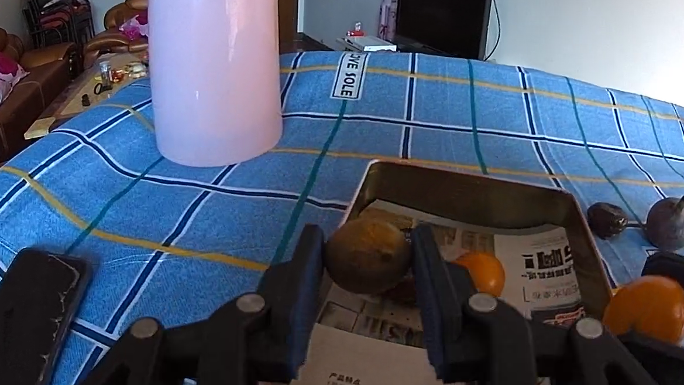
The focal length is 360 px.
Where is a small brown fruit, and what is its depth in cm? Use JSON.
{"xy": [368, 255], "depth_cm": 10.8}
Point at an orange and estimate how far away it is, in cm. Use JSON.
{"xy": [488, 274], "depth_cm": 17.6}
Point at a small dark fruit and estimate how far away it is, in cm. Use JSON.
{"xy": [605, 218], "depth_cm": 24.1}
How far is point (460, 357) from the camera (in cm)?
6.6
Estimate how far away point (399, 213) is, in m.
0.256
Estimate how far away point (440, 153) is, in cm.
35.8
